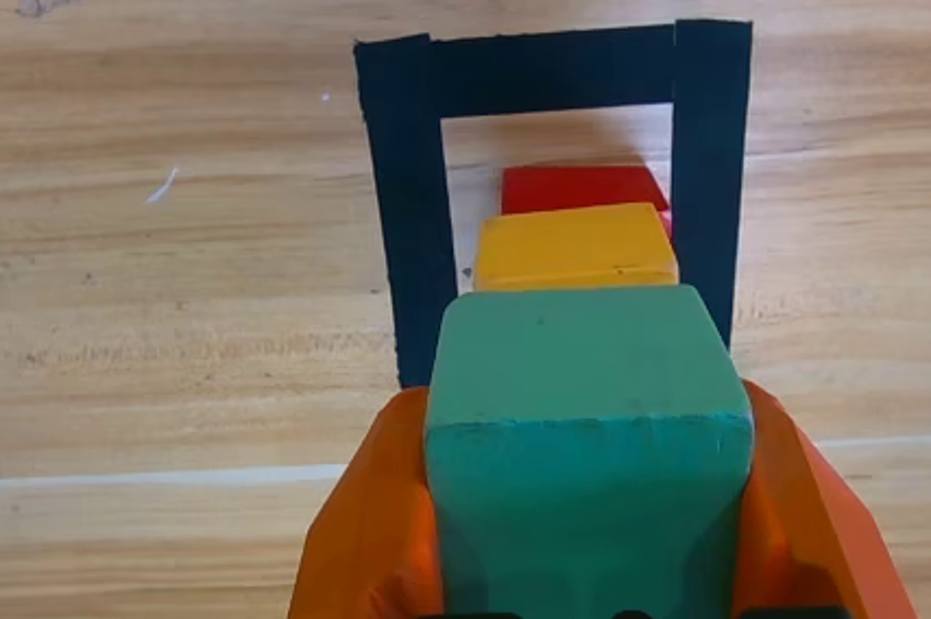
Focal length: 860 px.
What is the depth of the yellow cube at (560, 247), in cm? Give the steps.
Real size ~ 3.8 cm
Edge pixels: (478, 252), (668, 242)
Apparent size = sqrt((668 - 478)**2 + (252 - 242)**2) = 190 px
Distance from the camera = focal length * real size / apparent size = 860 * 3.8 / 190 = 17.2 cm
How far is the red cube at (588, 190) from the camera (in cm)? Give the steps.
Real size ~ 4.6 cm
Edge pixels: (501, 178), (667, 202)
Apparent size = sqrt((667 - 501)**2 + (202 - 178)**2) = 168 px
Distance from the camera = focal length * real size / apparent size = 860 * 4.6 / 168 = 23.5 cm
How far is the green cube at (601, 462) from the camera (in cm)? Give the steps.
Real size ~ 4.2 cm
Edge pixels: (428, 469), (751, 457)
Apparent size = sqrt((751 - 428)**2 + (469 - 457)**2) = 323 px
Distance from the camera = focal length * real size / apparent size = 860 * 4.2 / 323 = 11.2 cm
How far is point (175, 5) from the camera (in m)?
0.22
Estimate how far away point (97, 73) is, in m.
0.22
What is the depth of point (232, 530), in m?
0.29
